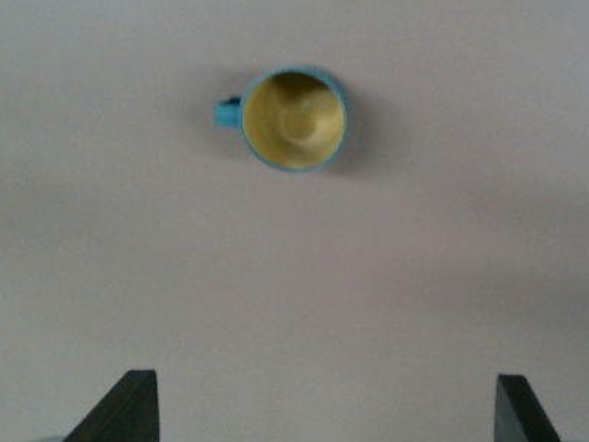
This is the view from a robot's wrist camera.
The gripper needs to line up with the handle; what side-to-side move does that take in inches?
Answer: 3.9 inches to the left
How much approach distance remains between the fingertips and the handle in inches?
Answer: Approx. 11.8 inches
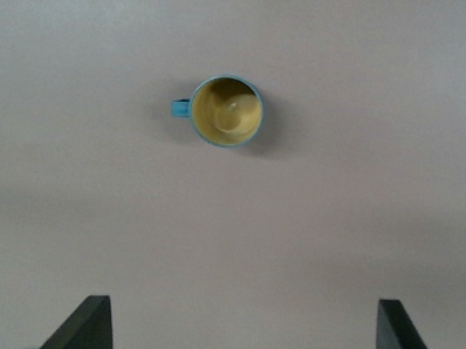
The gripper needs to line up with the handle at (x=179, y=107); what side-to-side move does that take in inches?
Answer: 3.9 inches to the left
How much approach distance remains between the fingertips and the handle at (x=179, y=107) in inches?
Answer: Approx. 14.4 inches
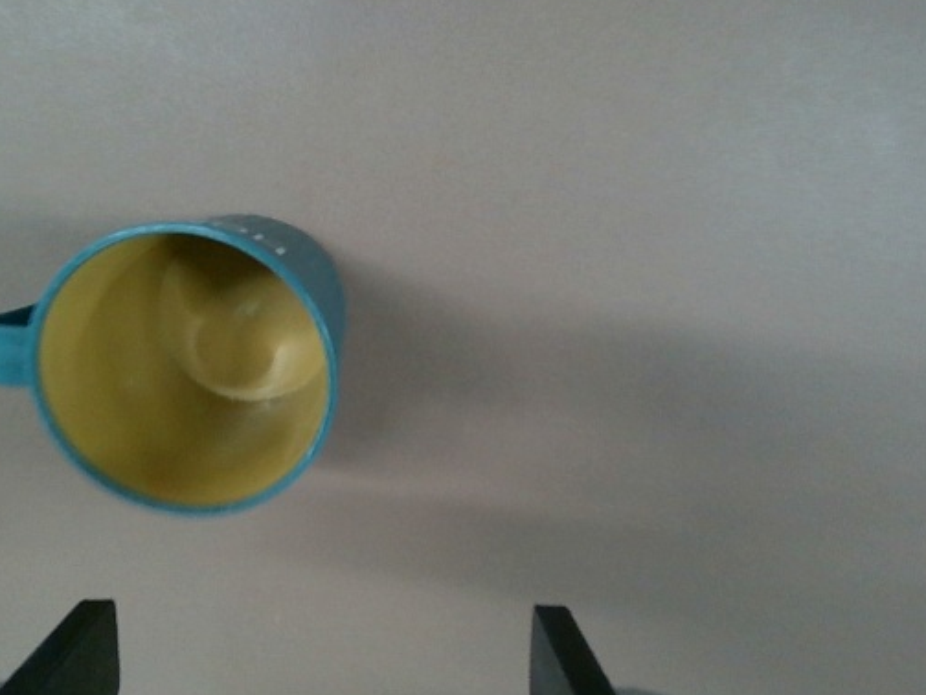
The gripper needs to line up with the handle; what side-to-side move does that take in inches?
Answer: 3.8 inches to the left
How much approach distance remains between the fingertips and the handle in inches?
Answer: Approx. 1.8 inches
